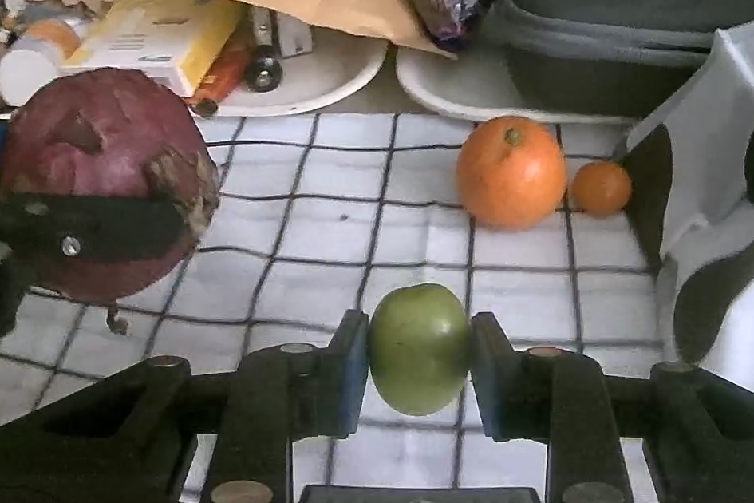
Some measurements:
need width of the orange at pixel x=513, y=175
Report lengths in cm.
5.0 cm.
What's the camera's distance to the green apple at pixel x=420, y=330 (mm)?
133 mm.
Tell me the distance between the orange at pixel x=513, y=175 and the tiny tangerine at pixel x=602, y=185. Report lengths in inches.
2.0 in.
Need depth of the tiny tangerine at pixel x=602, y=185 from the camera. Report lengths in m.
0.276 m.
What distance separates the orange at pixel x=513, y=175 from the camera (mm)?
256 mm.
